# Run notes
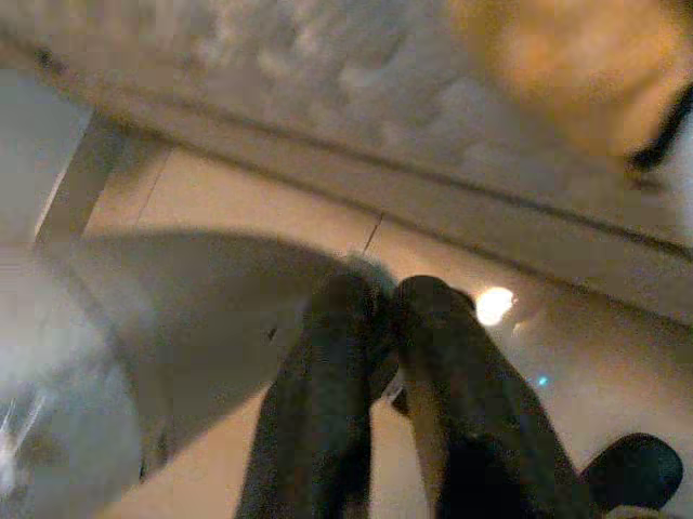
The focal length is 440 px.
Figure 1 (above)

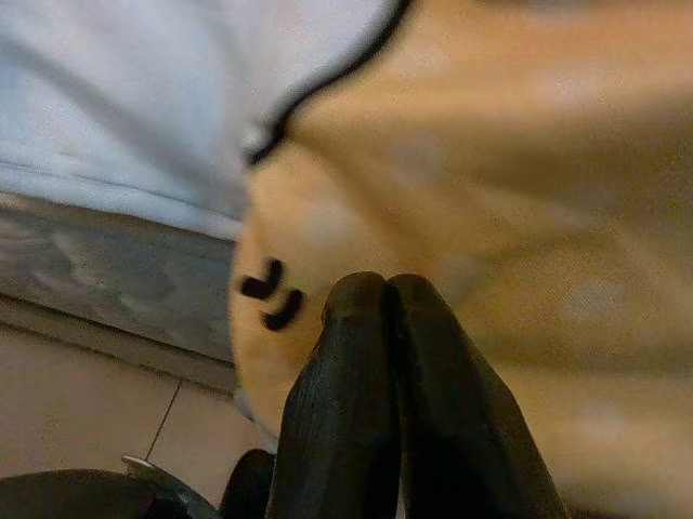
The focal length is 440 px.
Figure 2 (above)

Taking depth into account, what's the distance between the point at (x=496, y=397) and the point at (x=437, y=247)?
5 cm
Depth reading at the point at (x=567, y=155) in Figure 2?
8 cm
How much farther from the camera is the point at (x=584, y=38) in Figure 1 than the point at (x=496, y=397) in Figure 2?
6 cm
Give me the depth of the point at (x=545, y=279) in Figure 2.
10 cm
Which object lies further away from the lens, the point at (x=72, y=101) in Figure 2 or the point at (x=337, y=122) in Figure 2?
the point at (x=72, y=101) in Figure 2
